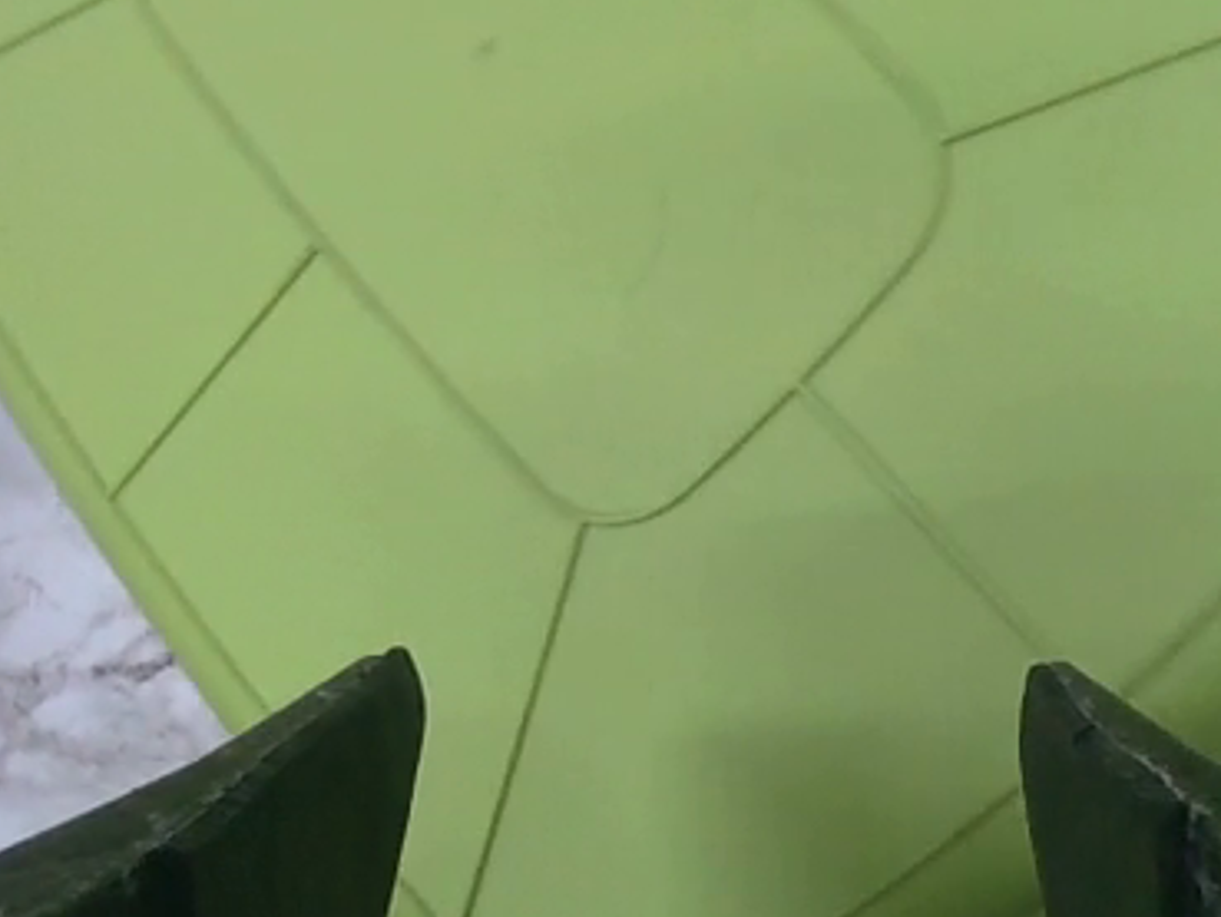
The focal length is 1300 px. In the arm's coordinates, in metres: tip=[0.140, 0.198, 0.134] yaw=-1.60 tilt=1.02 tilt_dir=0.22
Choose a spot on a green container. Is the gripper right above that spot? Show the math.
Green container: at (736, 243)
Going straight down, the gripper lands at: (838, 693)
Offset right in the picture: about -0.014 m
Offset up in the picture: about 0.069 m
Picture right, in the arm's axes = (cos(yaw), sin(yaw)) = (cos(-1.60), sin(-1.60)) = (-0.029, -1.000)
Picture up, in the arm's axes = (-sin(yaw), cos(yaw)) = (1.000, -0.029)
Move = offset right * picture right + offset up * picture up = -0.014 * (-0.029, -1.000) + 0.069 * (1.000, -0.029) = (0.069, 0.012) m
Goal = tip + move = (0.140, 0.198) + (0.069, 0.012) = (0.209, 0.210) m
Length of the move = sqrt(0.069^2 + 0.012^2) = 0.070 m
Lined up (within 0.02 m)? 0.070 >= 0.02, so no
